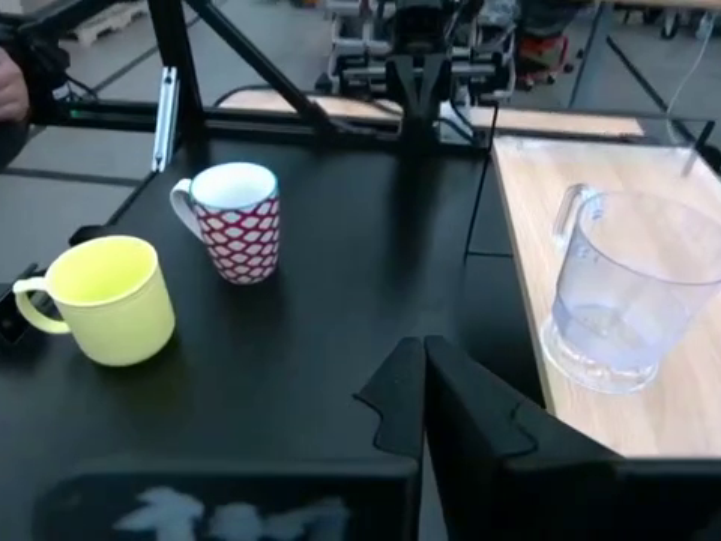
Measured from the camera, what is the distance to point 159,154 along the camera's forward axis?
72.0 centimetres

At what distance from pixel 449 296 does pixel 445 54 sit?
264mm

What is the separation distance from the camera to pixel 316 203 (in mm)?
653

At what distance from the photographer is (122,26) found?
157.54 inches

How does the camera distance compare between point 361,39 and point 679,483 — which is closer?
point 679,483

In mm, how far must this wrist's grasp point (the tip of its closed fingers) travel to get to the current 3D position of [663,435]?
207

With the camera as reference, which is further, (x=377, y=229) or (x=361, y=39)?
(x=361, y=39)

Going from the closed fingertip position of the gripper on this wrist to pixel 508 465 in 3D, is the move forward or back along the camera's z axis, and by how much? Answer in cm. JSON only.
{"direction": "back", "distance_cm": 5.5}

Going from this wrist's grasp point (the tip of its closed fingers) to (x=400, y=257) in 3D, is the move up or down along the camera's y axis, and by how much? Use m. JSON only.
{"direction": "up", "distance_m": 0.034}

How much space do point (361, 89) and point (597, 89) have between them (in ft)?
11.231

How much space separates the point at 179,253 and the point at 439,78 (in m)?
0.356

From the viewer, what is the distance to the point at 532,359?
18.07 inches

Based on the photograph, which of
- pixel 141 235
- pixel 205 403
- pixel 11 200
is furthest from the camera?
pixel 11 200

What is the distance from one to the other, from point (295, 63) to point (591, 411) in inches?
123.29

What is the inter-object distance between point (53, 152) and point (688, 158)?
2718mm

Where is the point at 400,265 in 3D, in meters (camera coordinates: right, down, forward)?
(0.046, -0.006, 0.560)

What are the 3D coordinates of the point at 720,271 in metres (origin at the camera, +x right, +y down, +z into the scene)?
(0.166, 0.000, 0.217)

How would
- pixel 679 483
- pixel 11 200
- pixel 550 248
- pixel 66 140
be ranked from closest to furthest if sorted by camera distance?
pixel 679 483
pixel 550 248
pixel 11 200
pixel 66 140

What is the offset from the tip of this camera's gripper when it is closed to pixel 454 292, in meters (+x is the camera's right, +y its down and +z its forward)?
(0.090, 0.005, 0.419)

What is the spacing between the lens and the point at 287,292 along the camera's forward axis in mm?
526

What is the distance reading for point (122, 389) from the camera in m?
0.430

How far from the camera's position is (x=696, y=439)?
24.1 centimetres

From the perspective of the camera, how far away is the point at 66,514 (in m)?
0.035

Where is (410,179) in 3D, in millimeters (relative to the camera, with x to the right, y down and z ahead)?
(74, -132, 703)

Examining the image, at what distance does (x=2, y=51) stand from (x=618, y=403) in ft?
2.770

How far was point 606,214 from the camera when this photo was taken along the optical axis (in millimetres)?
252

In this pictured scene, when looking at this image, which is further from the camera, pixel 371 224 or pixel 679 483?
pixel 371 224
